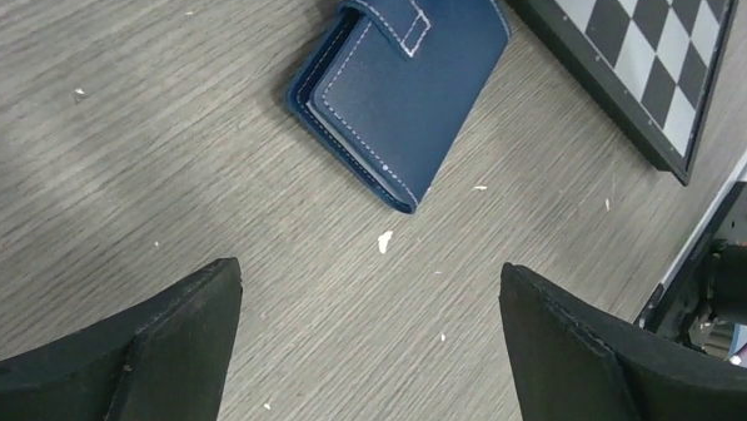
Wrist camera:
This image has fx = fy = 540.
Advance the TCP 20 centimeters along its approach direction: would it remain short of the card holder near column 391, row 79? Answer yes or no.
No
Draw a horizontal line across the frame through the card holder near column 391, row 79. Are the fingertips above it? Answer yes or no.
No
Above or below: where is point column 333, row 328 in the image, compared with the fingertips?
Below
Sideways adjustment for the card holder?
Right: 0.8 centimeters
